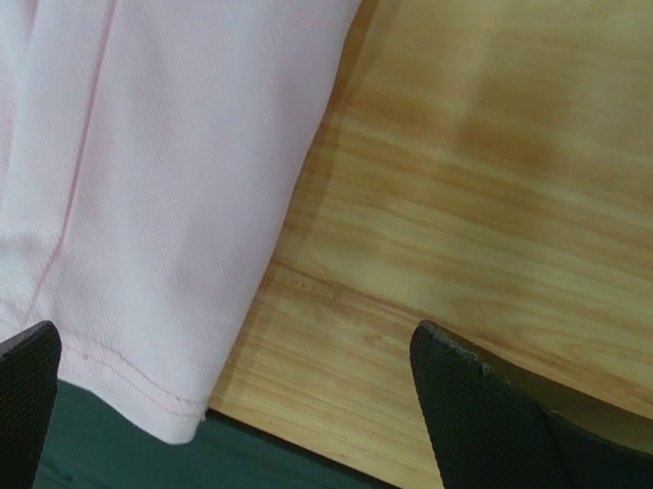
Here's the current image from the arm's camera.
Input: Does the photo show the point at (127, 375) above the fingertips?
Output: No.
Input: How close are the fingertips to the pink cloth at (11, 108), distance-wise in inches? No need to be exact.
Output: Roughly 4 inches.
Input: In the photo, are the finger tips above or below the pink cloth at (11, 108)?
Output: Below.
